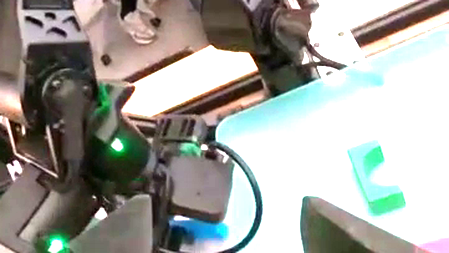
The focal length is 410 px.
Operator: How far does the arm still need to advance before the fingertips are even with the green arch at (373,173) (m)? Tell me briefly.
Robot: The green arch at (373,173): 0.264 m.
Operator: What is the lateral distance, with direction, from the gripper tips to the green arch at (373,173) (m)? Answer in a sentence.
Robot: That's 0.169 m right.
